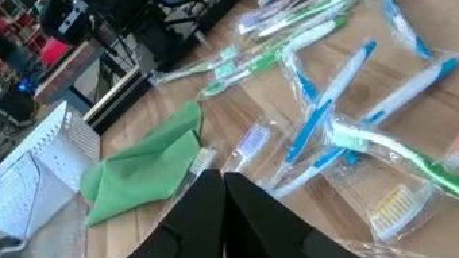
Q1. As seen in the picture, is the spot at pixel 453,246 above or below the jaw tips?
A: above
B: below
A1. B: below

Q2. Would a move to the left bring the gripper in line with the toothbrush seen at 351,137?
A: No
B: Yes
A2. A: No

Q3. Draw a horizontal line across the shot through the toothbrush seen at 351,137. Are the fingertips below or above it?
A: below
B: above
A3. A: below

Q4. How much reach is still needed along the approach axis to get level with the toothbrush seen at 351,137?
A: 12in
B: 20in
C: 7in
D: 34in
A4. C: 7in

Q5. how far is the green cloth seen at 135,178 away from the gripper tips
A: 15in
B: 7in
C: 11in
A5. A: 15in

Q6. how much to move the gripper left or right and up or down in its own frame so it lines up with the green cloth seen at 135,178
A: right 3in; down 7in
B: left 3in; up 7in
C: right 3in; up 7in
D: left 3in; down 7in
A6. D: left 3in; down 7in

